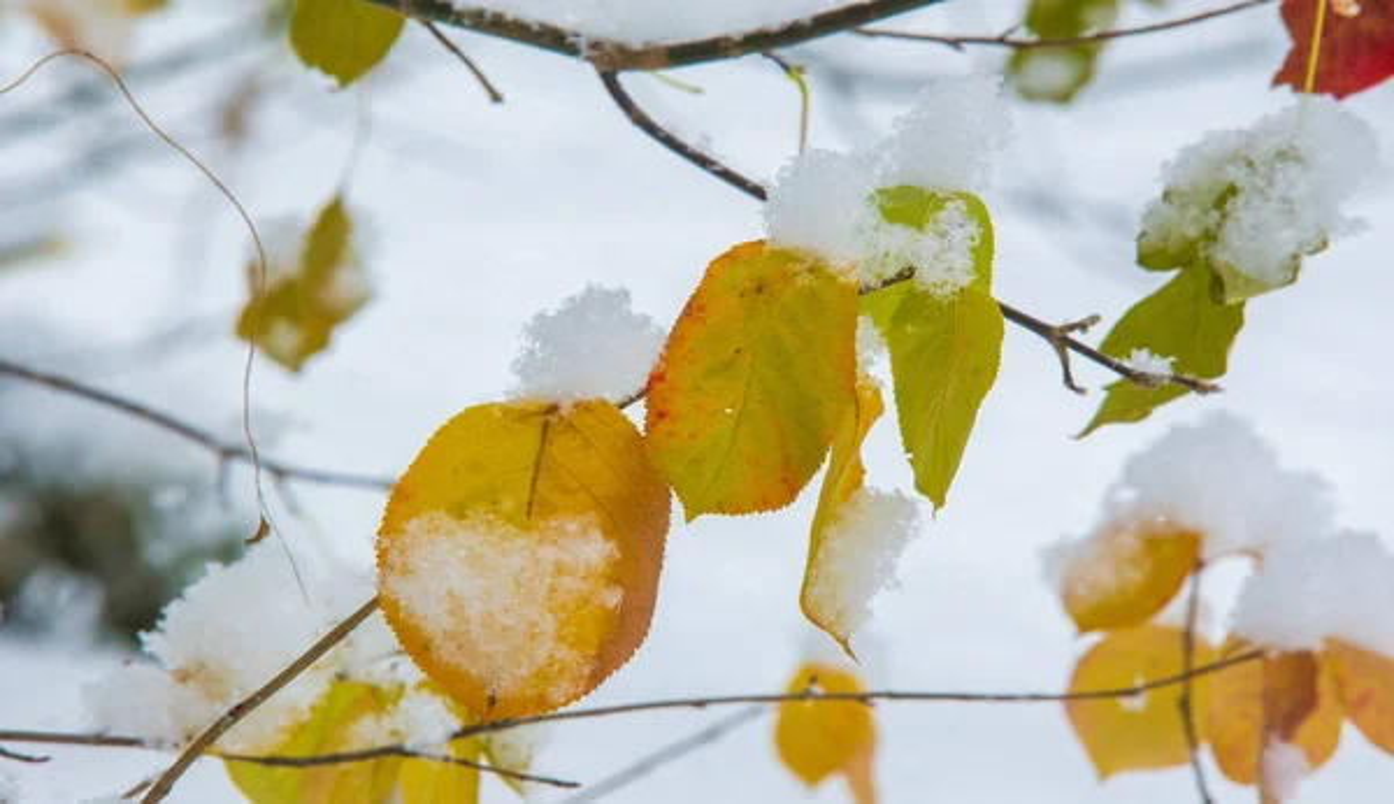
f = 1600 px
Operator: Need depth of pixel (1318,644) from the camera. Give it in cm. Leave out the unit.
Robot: 40.4
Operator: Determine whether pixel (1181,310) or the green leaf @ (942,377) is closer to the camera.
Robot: green leaf @ (942,377)
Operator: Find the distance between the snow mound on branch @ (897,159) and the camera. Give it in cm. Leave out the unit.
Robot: 31.4
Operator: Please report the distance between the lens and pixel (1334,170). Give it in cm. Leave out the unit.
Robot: 33.6
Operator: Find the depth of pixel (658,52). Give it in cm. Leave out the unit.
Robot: 34.4
